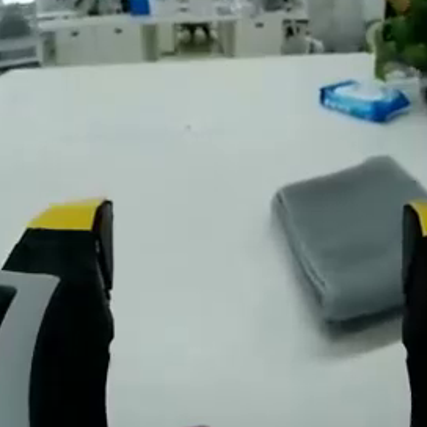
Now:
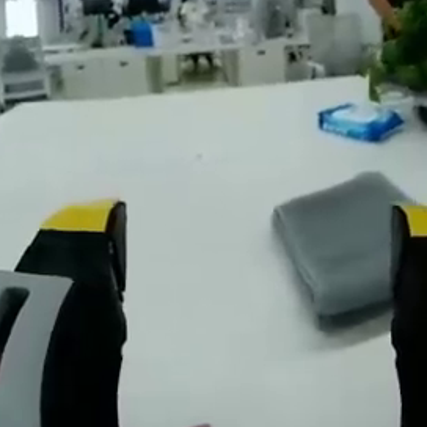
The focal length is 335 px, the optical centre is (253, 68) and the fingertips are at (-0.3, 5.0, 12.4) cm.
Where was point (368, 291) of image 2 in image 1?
[382, 295]
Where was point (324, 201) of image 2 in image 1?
[329, 186]
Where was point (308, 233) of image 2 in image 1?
[312, 221]
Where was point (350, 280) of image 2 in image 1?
[362, 280]
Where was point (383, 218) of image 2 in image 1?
[393, 212]
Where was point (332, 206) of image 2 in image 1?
[337, 191]
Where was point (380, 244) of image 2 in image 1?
[391, 238]
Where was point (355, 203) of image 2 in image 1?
[362, 188]
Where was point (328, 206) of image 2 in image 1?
[334, 191]
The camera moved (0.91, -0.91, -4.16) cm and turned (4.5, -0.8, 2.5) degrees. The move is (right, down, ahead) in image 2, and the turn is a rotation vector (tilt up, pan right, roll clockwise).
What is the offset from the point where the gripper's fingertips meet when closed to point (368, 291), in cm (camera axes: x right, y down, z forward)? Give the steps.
Same point in image 1: (382, 295)
Lens distortion: too large to triangulate
Depth: about 21.5 cm
Right of the camera: about 9.4 cm
Down from the camera: about 18.1 cm
Offset = (right, down, depth) - fingertips = (9.4, 18.1, 21.5) - (-0.3, 5.0, 12.4) = (9.7, 13.1, 9.1) cm
Between the fingers? no
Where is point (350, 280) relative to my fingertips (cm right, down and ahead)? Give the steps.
Same point in image 1: (362, 280)
Lens distortion: too large to triangulate
Depth: about 22.9 cm
Right of the camera: about 8.1 cm
Down from the camera: about 17.6 cm
Offset = (right, down, depth) - fingertips = (8.1, 17.6, 22.9) - (-0.3, 5.0, 12.4) = (8.4, 12.6, 10.5) cm
Between the fingers? no
